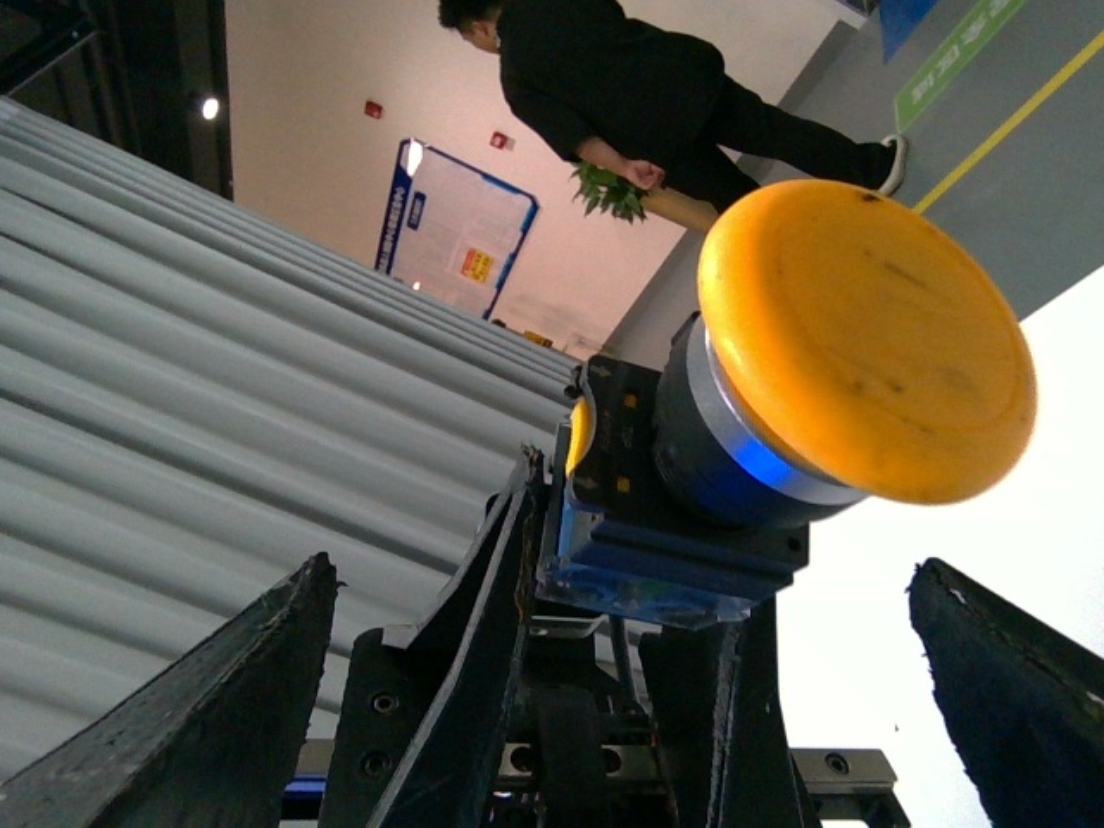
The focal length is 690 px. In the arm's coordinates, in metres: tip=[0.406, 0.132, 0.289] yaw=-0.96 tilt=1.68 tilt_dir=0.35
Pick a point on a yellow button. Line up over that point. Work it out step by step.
Yellow button: at (863, 345)
Going straight down, the gripper lands at: (607, 576)
Offset right in the image ≈ 0.042 m
Offset up in the image ≈ -0.031 m (as if seen from straight overhead; perspective puts the point's pixel above the landing spot)
Image right, in the arm's axes = (cos(yaw), sin(yaw)) = (cos(-0.96), sin(-0.96)) = (0.574, -0.819)
Image up, in the arm's axes = (-sin(yaw), cos(yaw)) = (0.819, 0.574)
Move = offset right · image right + offset up · image up = 0.042 · (0.574, -0.819) + (-0.031) · (0.819, 0.574) = (-0.001, -0.052) m
New position = tip + move = (0.406, 0.132) + (-0.001, -0.052) = (0.405, 0.080) m
Distance to move = √((-0.001)² + (-0.052)²) = 0.052 m
Lined up before moving (within 0.02 m)? 0.052 ≥ 0.02, so no
